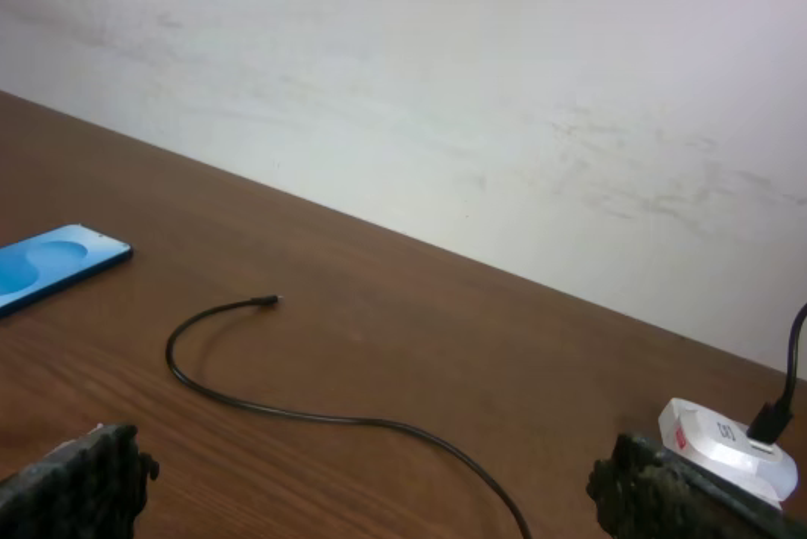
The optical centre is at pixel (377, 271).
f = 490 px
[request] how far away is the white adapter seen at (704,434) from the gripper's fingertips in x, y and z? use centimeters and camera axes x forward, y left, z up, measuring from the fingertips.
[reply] (23.4, -22.0, -7.5)
